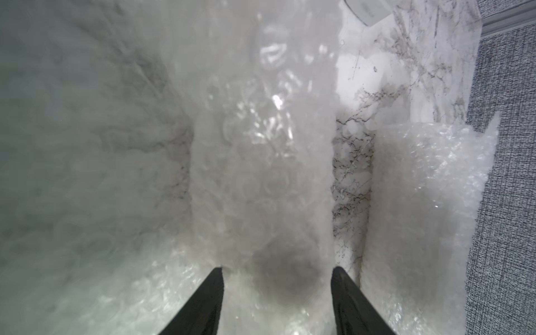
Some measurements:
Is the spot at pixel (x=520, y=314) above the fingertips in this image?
no
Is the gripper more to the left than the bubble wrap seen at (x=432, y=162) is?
yes
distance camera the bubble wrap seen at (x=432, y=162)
17.8 cm
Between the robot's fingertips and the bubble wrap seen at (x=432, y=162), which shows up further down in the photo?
the robot's fingertips
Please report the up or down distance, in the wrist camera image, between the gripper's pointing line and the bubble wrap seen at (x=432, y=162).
1.4 cm up
